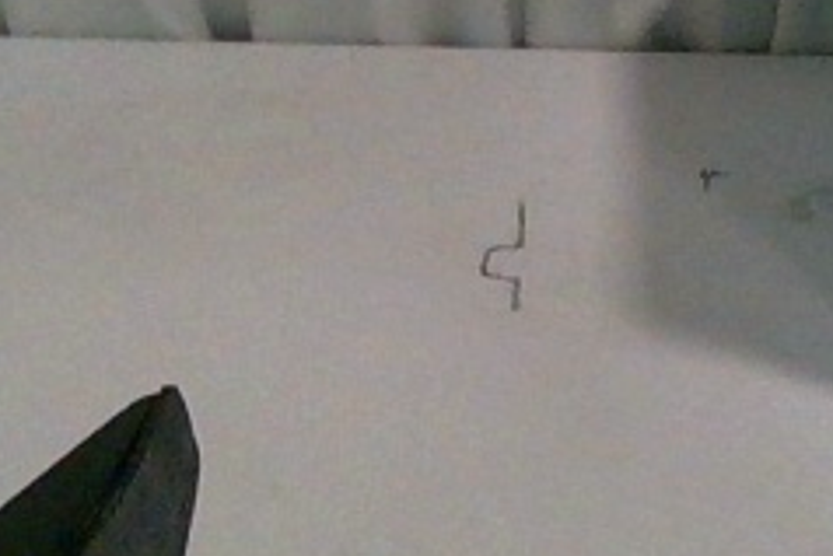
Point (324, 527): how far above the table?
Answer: 0.0 cm
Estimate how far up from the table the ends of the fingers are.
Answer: 26.3 cm
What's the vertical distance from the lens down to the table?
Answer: 33.5 cm
